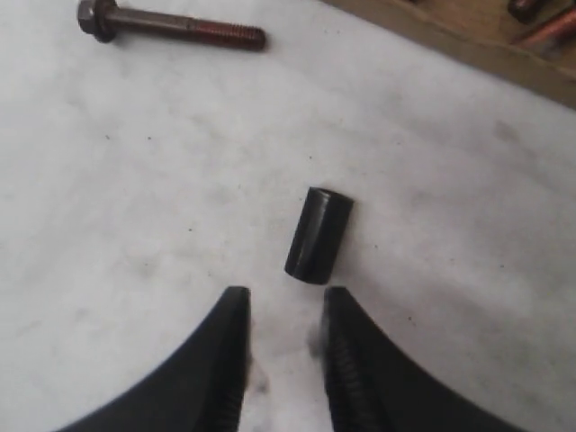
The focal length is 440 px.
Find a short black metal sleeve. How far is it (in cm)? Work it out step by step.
Position in the image: (318, 235)
Endpoints: (304, 281), (333, 191)
Apparent size = sqrt((333 - 304)**2 + (281 - 191)**2) = 95 px
Physical size ~ 3.5 cm
Distance from the camera = focal length * physical size / apparent size = 440 * 3.5 / 95 = 16.2 cm
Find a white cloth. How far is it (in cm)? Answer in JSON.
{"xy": [136, 179], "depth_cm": 18.8}
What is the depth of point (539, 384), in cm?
16.0
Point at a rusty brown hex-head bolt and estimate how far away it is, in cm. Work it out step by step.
Position in the image: (172, 27)
Endpoints: (78, 19), (262, 29)
Apparent size = sqrt((262 - 78)**2 + (29 - 19)**2) = 184 px
Physical size ~ 7.3 cm
Distance from the camera = focal length * physical size / apparent size = 440 * 7.3 / 184 = 17.5 cm
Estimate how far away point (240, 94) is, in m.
0.18
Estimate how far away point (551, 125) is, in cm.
15.9
